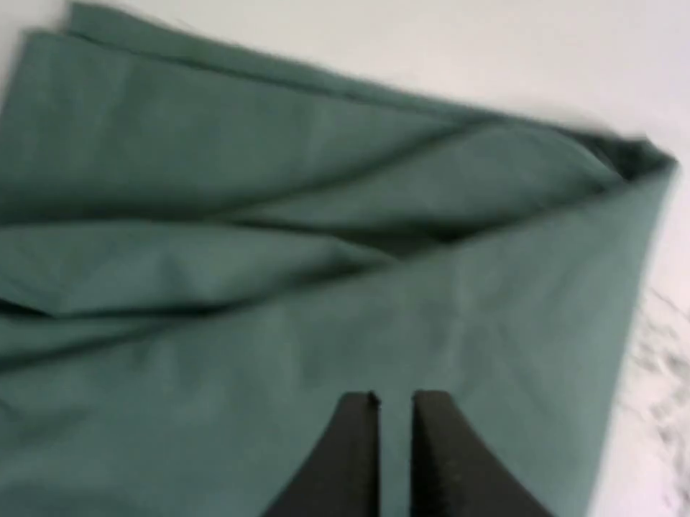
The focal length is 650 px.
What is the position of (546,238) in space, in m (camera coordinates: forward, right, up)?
(0.288, 0.090, 0.009)

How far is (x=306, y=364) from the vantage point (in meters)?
0.28

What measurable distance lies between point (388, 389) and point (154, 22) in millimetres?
223

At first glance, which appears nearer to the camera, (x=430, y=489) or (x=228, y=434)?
(x=430, y=489)

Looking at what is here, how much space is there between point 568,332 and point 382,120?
0.13m

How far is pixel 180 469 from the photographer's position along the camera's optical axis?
0.28 metres

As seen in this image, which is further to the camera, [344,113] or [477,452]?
[344,113]

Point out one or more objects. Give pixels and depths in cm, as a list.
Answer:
- green cloth (257, 287): 28.1 cm

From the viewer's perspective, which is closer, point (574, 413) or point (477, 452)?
point (477, 452)

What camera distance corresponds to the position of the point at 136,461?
0.28m

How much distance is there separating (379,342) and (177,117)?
0.14 m

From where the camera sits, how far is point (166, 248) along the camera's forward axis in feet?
0.93

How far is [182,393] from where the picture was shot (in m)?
0.28

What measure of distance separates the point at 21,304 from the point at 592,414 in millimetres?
252

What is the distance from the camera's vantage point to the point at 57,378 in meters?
0.28

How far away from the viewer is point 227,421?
28.1 cm

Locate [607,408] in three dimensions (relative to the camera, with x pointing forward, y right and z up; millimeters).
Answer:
(278, 114, -65)

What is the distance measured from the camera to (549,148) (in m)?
0.29
